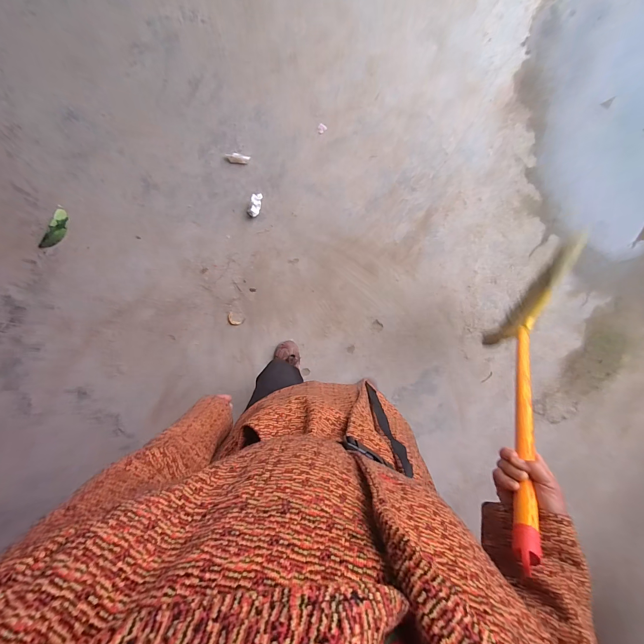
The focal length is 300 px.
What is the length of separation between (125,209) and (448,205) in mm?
1236

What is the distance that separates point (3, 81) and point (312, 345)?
1452 mm

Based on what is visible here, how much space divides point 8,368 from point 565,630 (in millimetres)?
1636

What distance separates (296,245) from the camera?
3.857 feet

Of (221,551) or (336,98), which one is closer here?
(221,551)

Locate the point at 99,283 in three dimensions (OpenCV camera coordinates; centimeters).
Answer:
(-83.3, -14.3, 112.5)

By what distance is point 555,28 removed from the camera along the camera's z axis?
1197mm

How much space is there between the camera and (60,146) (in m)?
1.09

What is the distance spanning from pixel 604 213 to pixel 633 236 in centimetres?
14.2

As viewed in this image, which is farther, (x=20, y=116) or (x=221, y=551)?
(x=20, y=116)

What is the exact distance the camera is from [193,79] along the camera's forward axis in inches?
43.50

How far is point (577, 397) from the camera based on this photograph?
1.27 metres

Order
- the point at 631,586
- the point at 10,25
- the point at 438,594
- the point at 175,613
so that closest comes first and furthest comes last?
the point at 175,613, the point at 438,594, the point at 10,25, the point at 631,586

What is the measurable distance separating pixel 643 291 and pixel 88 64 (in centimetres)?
229.2

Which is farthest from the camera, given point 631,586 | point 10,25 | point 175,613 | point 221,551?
point 631,586

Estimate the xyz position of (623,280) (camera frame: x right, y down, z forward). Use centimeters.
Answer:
(122.4, -17.0, 122.0)

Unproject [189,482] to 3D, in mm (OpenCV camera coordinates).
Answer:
(-103, 125, 233)

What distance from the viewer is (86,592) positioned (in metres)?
0.15

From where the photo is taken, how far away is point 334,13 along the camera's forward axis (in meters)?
1.13

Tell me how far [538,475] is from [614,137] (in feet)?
5.25

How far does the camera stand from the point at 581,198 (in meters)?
1.27

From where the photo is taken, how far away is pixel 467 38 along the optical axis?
45.38 inches

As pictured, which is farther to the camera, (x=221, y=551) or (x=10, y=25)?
(x=10, y=25)
